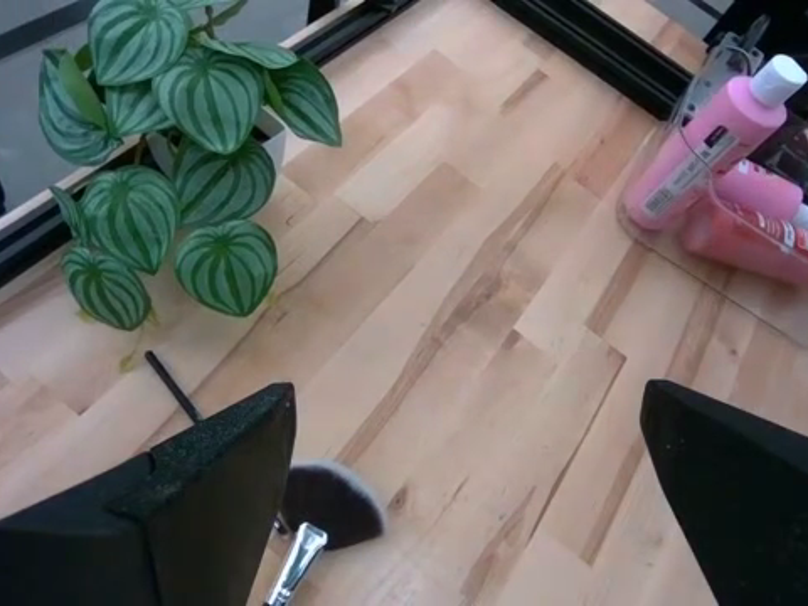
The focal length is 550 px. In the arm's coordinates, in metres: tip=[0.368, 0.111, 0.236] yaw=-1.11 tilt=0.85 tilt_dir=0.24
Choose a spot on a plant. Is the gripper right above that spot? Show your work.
Plant: pixel (174, 83)
Spot straight below the gripper: (338, 525)
Offset right in the picture ≈ -0.112 m
Offset up in the picture ≈ 0.201 m
Picture right, in the arm's axes = (cos(yaw), sin(yaw)) = (cos(-1.11), sin(-1.11)) = (0.445, -0.896)
Picture up, in the arm's axes = (-sin(yaw), cos(yaw)) = (0.896, 0.445)
Move = offset right · picture right + offset up · picture up = -0.112 · (0.445, -0.896) + 0.201 · (0.896, 0.445) = (0.130, 0.190) m
Goal = tip + move = (0.368, 0.111) + (0.130, 0.190) = (0.498, 0.301) m
Distance to move = √(0.130² + 0.190²) = 0.230 m
Lined up (within 0.02 m)? 0.230 ≥ 0.02, so no
